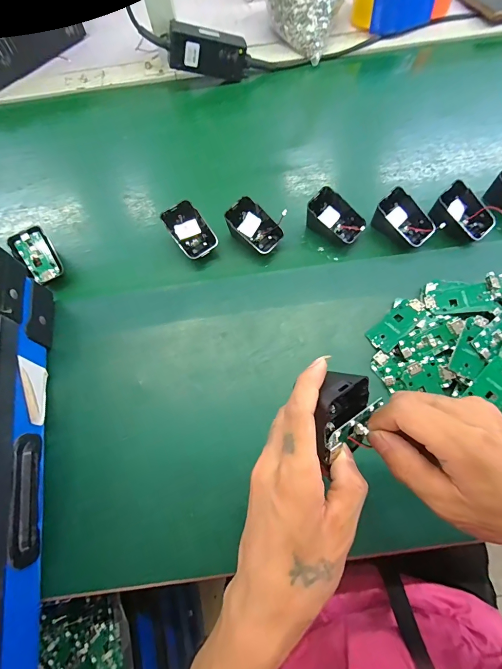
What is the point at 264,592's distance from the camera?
0.625 feet

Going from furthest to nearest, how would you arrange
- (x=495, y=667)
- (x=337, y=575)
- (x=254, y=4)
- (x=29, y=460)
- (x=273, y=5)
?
(x=254, y=4)
(x=273, y=5)
(x=495, y=667)
(x=29, y=460)
(x=337, y=575)

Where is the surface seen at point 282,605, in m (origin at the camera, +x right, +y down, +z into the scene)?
(0.017, 0.149, 0.184)

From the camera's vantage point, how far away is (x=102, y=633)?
0.370 metres

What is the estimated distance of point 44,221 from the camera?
454 mm

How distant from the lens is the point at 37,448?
319mm

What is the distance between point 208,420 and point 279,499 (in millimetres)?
169

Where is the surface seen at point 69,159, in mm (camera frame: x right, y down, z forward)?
(-299, -290, 556)

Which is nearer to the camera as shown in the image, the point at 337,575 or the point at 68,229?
the point at 337,575

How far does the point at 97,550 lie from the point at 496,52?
0.925 metres

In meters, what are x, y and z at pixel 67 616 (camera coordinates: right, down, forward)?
(-0.208, 0.322, 0.383)

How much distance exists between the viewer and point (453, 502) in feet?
0.650

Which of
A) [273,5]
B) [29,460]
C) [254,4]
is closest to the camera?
[29,460]

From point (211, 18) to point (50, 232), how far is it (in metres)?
0.501

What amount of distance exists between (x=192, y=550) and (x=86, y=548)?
3.89 inches

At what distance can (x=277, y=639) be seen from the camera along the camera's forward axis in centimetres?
18.3

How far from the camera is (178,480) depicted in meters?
0.329

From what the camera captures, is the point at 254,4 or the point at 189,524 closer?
the point at 189,524

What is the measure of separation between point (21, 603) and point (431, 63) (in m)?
0.902

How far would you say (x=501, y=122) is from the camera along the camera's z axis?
483mm

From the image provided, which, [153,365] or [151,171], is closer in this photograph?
[153,365]

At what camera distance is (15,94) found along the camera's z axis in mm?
565

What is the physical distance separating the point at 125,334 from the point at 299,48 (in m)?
0.544
